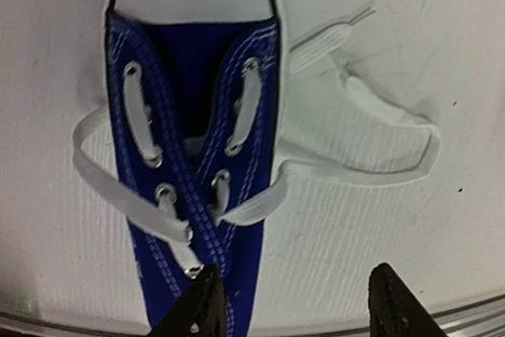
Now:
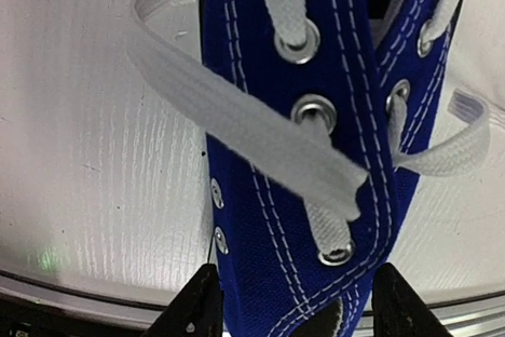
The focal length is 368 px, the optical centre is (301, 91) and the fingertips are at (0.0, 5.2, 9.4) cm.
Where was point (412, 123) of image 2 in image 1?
[241, 193]
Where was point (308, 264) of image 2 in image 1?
[180, 278]
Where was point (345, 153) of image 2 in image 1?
[180, 212]
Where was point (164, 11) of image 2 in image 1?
[97, 130]
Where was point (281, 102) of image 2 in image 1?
[149, 187]
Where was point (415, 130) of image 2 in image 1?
[245, 197]
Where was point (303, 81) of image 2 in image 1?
[158, 176]
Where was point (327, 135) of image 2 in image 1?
[171, 204]
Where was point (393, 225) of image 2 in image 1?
[224, 253]
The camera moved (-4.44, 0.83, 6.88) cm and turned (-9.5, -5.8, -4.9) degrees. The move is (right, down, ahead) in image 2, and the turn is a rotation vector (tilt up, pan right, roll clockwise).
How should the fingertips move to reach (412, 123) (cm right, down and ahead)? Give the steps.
Match in image 1: (241, 193)
Lens distortion: small
Corrected for the turn = (241, 193) rotated by (9.5, 5.8, 4.9) degrees = (274, 125)
Shift in x = 274 - 412 = -138 px
Pixels from centre = 274 - 301 = -27 px
Depth = (focal length * move right - pixels from centre * move ahead) / shift = (368 * (-4.44) - (-27) * 6.88) / (-138) = (-1633.92 - (-185.76)) / (-138) = -1448.16 / (-138) = 10.5 cm
Right of the camera: about 3.3 cm
Down from the camera: about 0.9 cm
Offset = (right, down, depth) - fingertips = (3.3, 0.9, 10.5) - (0.0, 5.2, 9.4) = (3.3, -4.3, 1.1) cm
If I closed now, would that point be between the fingertips? no
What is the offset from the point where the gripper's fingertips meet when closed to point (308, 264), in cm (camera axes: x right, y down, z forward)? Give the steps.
Match in image 1: (180, 278)
Lens distortion: too large to triangulate
Depth: about 8.5 cm
Right of the camera: about 0.2 cm
Down from the camera: about 4.3 cm
Offset = (right, down, depth) - fingertips = (0.2, 4.3, 8.5) - (0.0, 5.2, 9.4) = (0.2, -0.9, -0.9) cm
If I closed now, would that point be between the fingertips? maybe
